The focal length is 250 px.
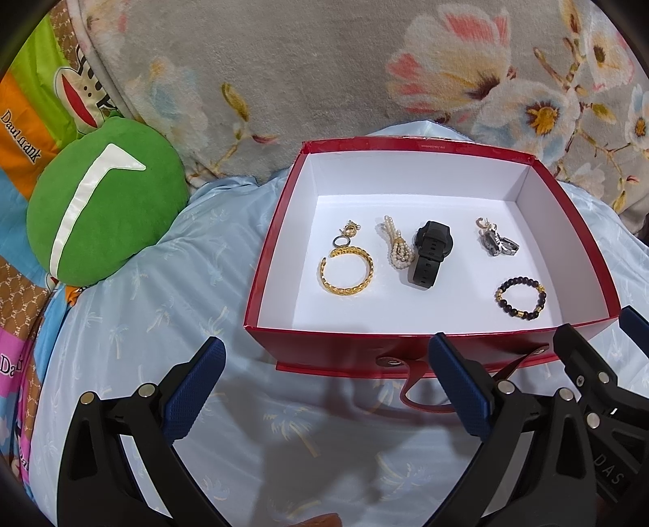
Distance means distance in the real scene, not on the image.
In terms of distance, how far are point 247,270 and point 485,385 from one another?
266 millimetres

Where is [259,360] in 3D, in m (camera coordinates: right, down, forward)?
(-0.061, 0.093, 0.219)

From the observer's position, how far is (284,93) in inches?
11.33

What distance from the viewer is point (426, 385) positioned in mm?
187

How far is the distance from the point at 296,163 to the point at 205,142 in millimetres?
225

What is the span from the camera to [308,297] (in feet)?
0.840

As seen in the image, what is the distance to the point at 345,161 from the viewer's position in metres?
0.304

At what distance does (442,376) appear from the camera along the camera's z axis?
0.087 m

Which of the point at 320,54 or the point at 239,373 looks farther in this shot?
the point at 320,54

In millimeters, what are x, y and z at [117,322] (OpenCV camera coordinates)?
(-292, 84, 255)

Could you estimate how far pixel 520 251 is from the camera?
0.249 meters

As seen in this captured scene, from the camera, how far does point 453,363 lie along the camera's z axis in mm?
80

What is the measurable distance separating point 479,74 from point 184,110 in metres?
0.442

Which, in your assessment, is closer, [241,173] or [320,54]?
[320,54]

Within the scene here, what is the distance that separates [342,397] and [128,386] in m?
0.243

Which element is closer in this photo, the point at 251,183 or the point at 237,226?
the point at 237,226

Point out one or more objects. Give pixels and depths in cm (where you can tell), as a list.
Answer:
- black bead bracelet [520, 297]
- silver watch [497, 242]: 25.0 cm
- gold bangle [347, 273]
- grey floral blanket [365, 73]: 25.4 cm
- pearl strand [398, 248]
- black watch [431, 253]: 22.9 cm

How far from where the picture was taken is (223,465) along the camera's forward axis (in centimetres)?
14.7
